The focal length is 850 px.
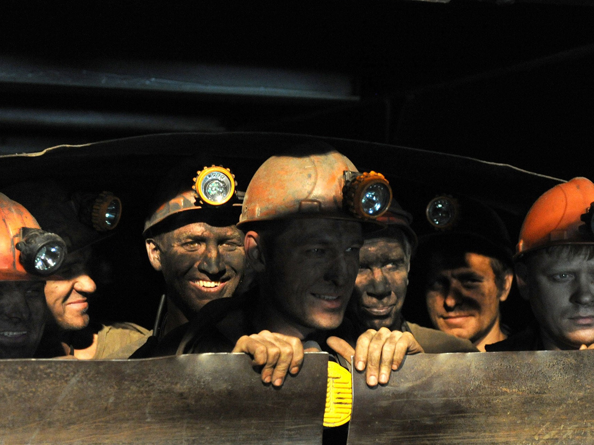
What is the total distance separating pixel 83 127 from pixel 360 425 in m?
4.26

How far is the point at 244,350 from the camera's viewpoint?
2.25m

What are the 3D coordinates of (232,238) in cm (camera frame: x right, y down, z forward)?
(-28, 7, 369)

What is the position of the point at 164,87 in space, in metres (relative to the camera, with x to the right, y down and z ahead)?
(-0.70, -0.71, 4.48)

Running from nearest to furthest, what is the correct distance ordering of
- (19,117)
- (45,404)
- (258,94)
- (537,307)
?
(45,404)
(537,307)
(258,94)
(19,117)

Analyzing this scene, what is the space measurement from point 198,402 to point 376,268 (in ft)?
4.92

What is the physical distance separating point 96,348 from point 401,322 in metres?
1.48

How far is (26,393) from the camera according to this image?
6.69 feet

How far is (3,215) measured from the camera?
297 cm

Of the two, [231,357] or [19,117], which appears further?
[19,117]

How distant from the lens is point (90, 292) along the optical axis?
148 inches

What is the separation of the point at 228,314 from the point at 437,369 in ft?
2.88

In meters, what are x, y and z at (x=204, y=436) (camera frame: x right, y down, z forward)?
(-0.24, 0.56, 2.21)

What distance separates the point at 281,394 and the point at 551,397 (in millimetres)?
807

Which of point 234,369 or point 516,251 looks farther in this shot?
point 516,251

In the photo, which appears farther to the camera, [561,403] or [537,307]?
[537,307]

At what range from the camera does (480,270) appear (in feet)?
13.6

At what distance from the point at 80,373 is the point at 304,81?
3008 mm

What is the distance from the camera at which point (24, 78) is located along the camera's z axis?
4174 mm

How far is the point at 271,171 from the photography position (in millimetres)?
2856

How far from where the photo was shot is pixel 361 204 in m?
2.70

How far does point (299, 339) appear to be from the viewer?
2558 millimetres

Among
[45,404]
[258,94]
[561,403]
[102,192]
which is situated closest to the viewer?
[45,404]
